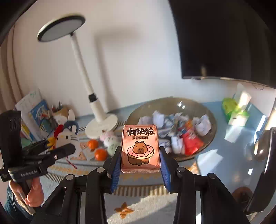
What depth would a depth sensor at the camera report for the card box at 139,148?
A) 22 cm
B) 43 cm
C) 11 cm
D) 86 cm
C) 11 cm
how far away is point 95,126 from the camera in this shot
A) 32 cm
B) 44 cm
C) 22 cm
B) 44 cm
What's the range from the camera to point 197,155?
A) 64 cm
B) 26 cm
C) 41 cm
B) 26 cm
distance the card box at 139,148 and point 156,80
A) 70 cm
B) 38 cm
B) 38 cm
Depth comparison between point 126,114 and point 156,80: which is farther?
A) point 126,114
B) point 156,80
A) point 126,114
